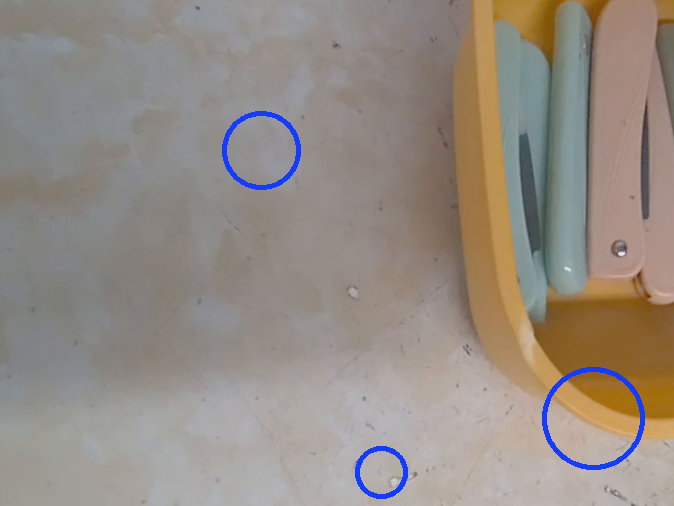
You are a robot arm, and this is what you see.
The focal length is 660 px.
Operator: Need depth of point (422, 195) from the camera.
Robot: Point (422, 195) appears at a camera distance of 24.5 cm.
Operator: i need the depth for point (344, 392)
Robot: Measured from the camera, point (344, 392) is 22.8 cm away.
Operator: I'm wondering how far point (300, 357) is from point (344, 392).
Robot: Point (344, 392) and point (300, 357) are 1.9 cm apart.
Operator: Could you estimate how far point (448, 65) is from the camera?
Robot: In camera coordinates, point (448, 65) has a depth of 25.5 cm.
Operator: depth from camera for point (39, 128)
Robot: From the lens, point (39, 128) is about 23.1 cm away.
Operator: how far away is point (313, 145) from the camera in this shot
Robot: Point (313, 145) appears at a camera distance of 24.2 cm.
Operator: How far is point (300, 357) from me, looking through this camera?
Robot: The camera is separated from point (300, 357) by 22.8 cm.
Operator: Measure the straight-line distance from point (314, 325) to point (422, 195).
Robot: A straight line from point (314, 325) to point (422, 195) would be 6.0 cm long.
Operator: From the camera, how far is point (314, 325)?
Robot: Measured from the camera, point (314, 325) is 23.1 cm away.
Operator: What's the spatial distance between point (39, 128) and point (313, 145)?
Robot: The 3D distance between point (39, 128) and point (313, 145) comes to 8.6 cm.
